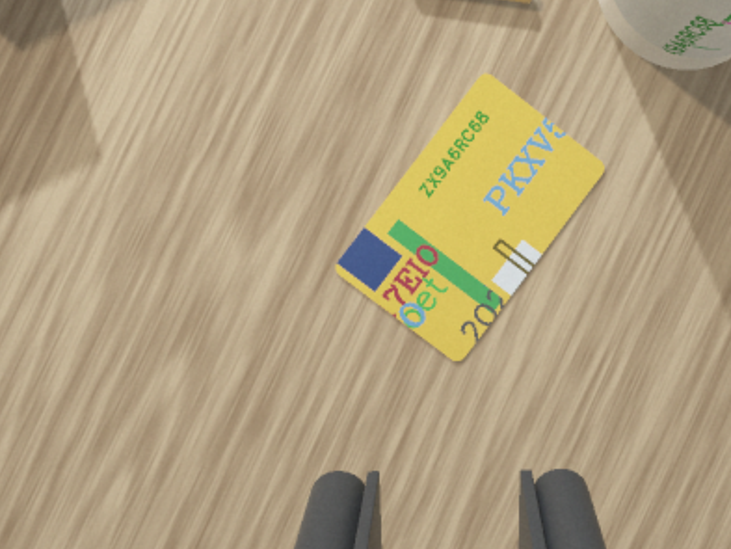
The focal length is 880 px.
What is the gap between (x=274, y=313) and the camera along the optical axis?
0.303 meters

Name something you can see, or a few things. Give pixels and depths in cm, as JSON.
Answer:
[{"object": "card", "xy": [471, 218], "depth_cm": 30.1}]

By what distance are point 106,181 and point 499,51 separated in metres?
0.139

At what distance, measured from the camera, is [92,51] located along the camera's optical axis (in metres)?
0.306

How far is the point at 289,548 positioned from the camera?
301 mm

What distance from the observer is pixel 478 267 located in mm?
300

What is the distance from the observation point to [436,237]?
0.301 m

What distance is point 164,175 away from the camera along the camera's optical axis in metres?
0.305

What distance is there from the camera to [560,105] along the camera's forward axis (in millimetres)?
302

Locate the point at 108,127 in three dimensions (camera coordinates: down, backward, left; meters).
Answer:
(-0.049, -0.306, 0.084)

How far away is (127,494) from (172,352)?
0.049 meters

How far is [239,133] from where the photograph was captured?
11.99 inches

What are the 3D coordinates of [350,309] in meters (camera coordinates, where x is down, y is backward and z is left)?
(0.012, -0.302, 0.005)
